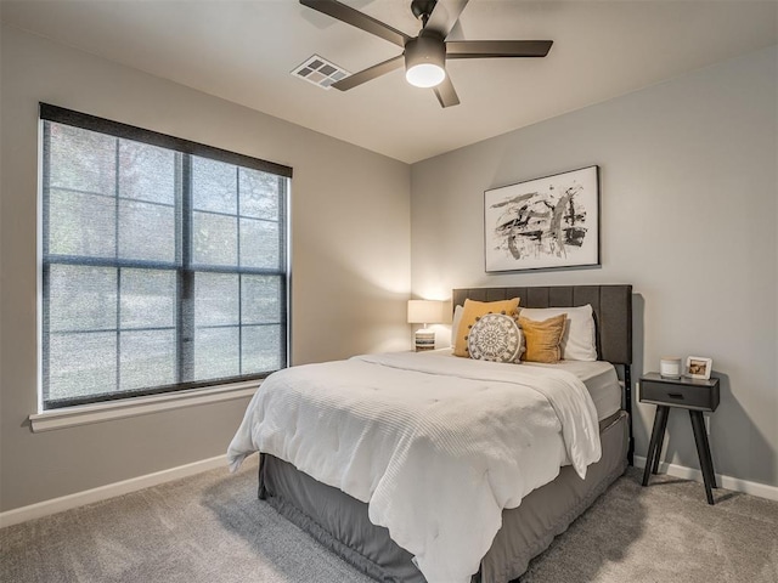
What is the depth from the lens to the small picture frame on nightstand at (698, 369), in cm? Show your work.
Edges: (685, 367), (711, 367)
True size across the line of sight ≈ 17.0 cm
Apparent size = 711 − 685 = 26 px
Focal length ≈ 420 px
Depth = focal length × true size / apparent size = 420 × 17.0 / 26 = 274.6 cm
